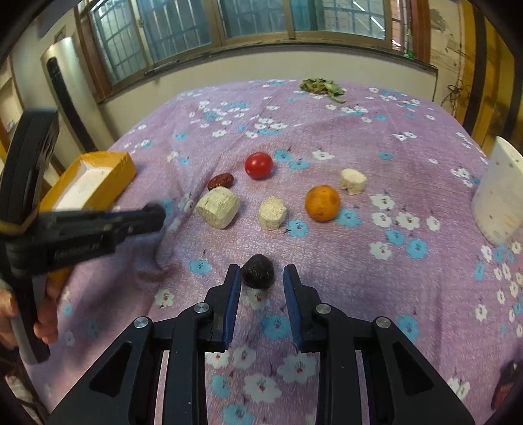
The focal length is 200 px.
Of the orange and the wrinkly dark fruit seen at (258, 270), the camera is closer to the wrinkly dark fruit.
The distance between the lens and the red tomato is 20.6 cm.
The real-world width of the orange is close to 3.1 cm.
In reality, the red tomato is 3.0 cm wide.
